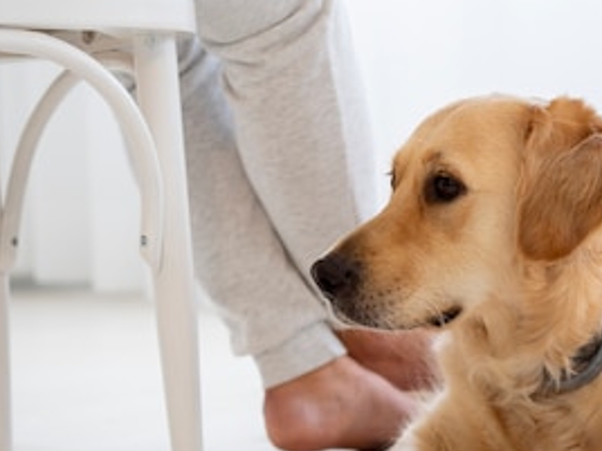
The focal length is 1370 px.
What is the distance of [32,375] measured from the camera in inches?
111

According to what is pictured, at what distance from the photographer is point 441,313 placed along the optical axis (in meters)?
1.41

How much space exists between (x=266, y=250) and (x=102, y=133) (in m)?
3.04

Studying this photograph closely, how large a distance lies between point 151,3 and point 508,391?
21.3 inches

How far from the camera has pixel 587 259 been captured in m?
1.37

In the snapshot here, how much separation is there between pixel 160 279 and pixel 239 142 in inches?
12.9

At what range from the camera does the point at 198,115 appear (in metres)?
1.75

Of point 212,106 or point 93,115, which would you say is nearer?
point 212,106

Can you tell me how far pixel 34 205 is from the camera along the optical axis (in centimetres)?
507

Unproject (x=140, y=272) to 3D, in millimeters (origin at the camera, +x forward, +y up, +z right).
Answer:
(4646, -159, -534)

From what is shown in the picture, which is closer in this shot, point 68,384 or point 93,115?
point 68,384

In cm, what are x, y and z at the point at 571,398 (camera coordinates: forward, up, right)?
(140, -18, 28)

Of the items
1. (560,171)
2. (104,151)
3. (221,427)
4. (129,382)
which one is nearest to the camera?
(560,171)

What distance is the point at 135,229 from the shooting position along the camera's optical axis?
179 inches

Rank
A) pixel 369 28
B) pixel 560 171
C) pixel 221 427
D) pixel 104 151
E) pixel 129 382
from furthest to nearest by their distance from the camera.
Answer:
pixel 104 151 → pixel 369 28 → pixel 129 382 → pixel 221 427 → pixel 560 171

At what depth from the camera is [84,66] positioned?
1283 mm

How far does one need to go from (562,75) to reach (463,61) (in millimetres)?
286

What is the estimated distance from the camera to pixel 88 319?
3926mm

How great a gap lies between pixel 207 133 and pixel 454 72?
1.42 m

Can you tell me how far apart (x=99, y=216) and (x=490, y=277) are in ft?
11.1

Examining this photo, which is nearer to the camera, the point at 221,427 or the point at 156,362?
the point at 221,427

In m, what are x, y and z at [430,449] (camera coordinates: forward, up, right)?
(1.50, -0.25, 0.14)

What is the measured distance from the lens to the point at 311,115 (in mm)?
1632
